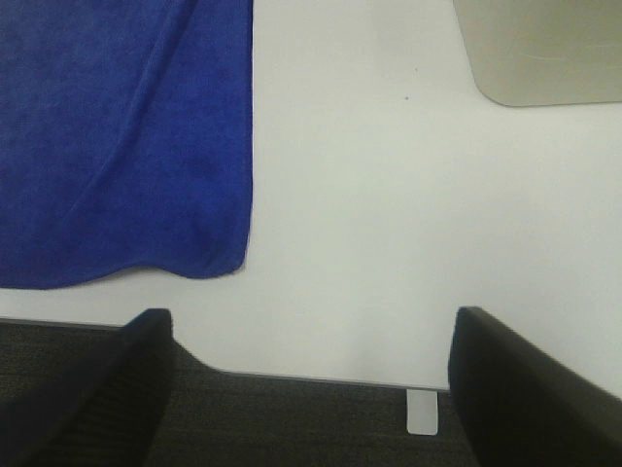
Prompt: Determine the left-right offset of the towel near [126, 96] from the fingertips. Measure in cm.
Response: 15.3 cm left

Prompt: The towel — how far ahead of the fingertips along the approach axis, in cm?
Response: about 33.5 cm

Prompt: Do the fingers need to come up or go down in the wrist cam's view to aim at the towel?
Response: up

